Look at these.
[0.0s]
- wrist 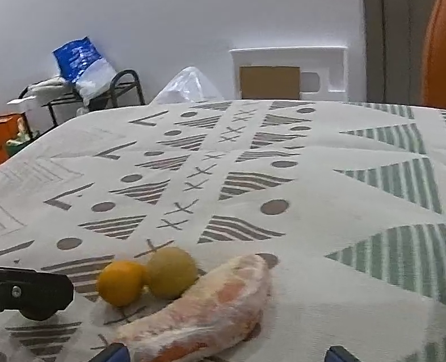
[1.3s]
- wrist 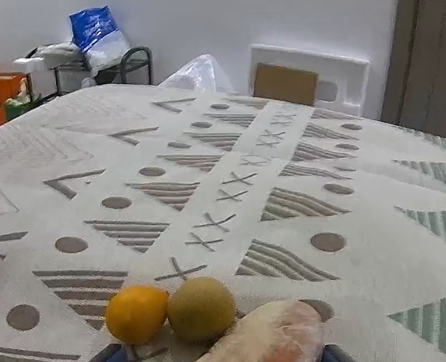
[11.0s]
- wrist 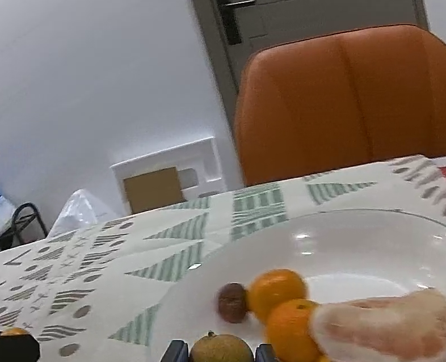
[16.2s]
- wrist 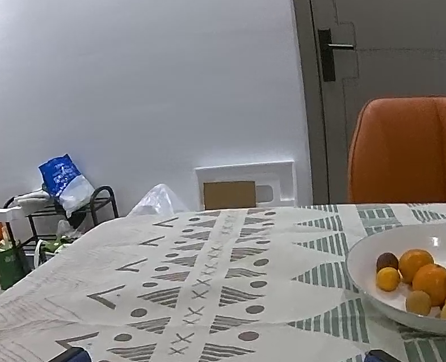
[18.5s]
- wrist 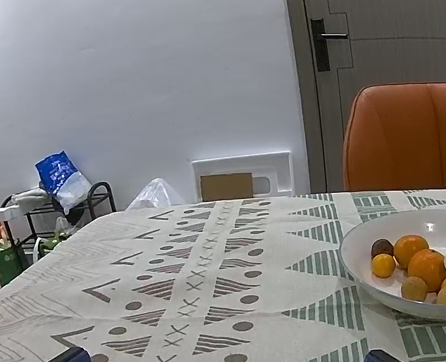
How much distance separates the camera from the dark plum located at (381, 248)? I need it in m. ~0.42 m
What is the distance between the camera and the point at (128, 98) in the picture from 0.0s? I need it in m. ~1.91 m
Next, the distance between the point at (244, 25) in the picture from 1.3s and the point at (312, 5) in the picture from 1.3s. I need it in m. ~0.28 m
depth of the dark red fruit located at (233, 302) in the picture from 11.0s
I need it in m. ~0.27 m
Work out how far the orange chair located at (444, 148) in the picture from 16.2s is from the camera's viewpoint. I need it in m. ~0.87 m
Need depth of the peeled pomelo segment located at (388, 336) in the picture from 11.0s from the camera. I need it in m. ~0.18 m
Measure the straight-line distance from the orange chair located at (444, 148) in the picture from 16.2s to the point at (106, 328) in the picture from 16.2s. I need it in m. ~0.81 m
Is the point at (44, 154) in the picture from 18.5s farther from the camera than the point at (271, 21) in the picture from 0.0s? Yep
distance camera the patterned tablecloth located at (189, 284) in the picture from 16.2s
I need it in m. ~0.47 m
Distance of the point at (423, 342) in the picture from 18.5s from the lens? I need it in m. ~0.30 m
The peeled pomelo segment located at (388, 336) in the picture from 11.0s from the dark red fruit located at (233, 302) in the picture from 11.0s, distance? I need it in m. ~0.11 m
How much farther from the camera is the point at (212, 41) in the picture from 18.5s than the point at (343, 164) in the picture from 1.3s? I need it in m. 1.53 m
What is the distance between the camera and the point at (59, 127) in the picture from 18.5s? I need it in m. ~2.13 m
